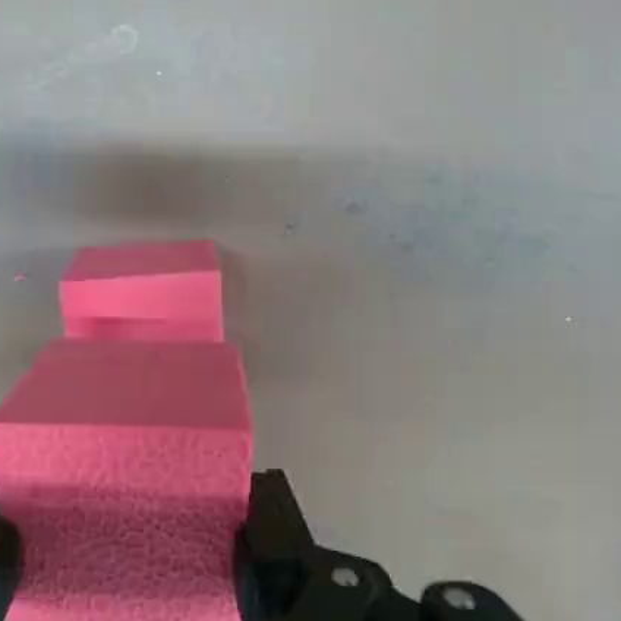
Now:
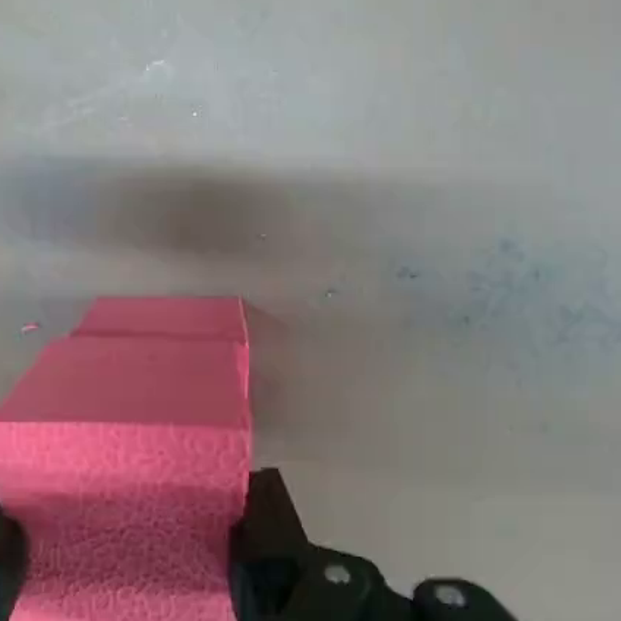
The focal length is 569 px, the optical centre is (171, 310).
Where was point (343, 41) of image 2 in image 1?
[286, 1]
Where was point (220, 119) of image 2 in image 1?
[181, 77]
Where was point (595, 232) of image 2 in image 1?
[513, 162]
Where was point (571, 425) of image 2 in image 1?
[504, 335]
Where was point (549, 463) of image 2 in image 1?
[487, 370]
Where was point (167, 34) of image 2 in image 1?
[128, 1]
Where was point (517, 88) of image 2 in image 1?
[440, 37]
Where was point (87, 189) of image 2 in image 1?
[64, 149]
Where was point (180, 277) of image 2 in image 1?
[154, 225]
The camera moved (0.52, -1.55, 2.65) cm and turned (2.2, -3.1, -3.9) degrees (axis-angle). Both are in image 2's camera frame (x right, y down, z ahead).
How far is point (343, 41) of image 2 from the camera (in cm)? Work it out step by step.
Same point in image 1: (286, 1)
Lens distortion: small
With the camera's turn undone = (286, 1) rotated by (-2.2, 3.1, 3.9) degrees = (336, 34)
Shift in x = 336 − 343 = -7 px, too small to triangulate
Depth by eye ≈ 21.2 cm
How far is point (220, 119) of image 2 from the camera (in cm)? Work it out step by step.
Same point in image 1: (181, 77)
Lens distortion: small
With the camera's turn undone = (181, 77) rotated by (-2.2, 3.1, 3.9) degrees = (226, 104)
Shift in y = 104 − 119 = -15 px
Pixels from centre = 104 − 310 = -206 px
Depth = (focal length × move down − pixels from centre × move ahead) ÷ shift = (569 × (-1.55) − (-206) × 2.65) ÷ (-15) = (-881.95 − (-545.9)) ÷ (-15) = -336.05 ÷ (-15) = 22.4 cm
